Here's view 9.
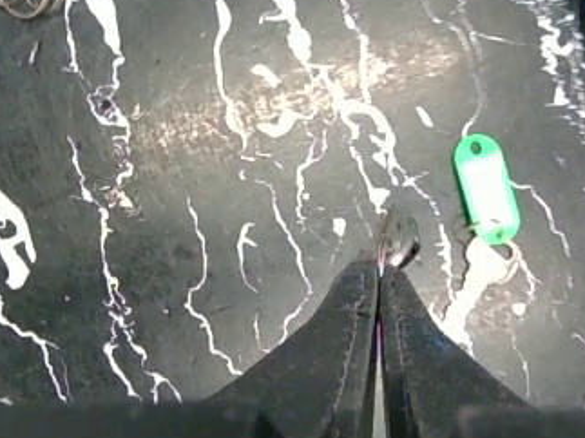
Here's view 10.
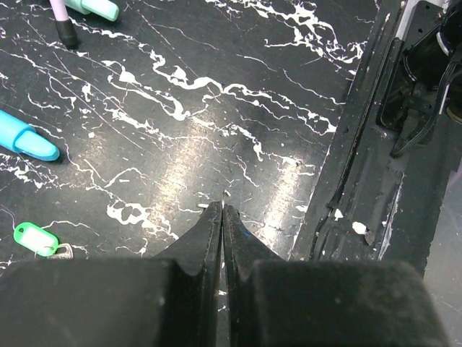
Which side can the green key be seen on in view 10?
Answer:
left
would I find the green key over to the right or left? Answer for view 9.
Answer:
right
